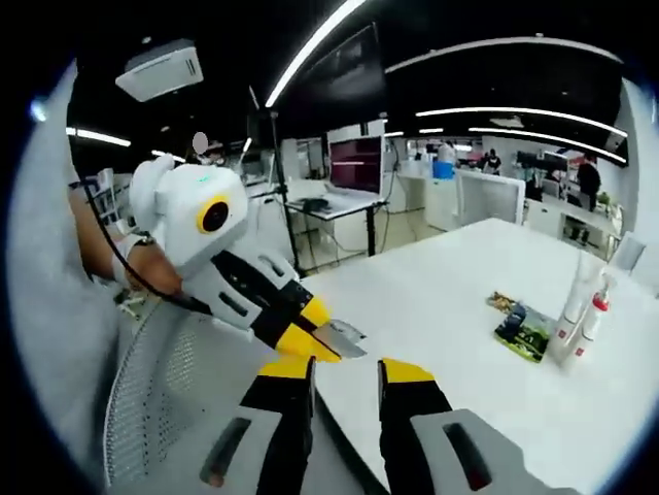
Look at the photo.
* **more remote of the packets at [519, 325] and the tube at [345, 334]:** the packets
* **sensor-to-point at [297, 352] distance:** 13.6 cm
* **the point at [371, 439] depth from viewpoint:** 19.3 cm
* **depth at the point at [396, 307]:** 42.6 cm
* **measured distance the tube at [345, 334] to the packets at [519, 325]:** 39.6 cm
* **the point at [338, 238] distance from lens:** 212.7 cm
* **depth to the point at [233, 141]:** 377.6 cm
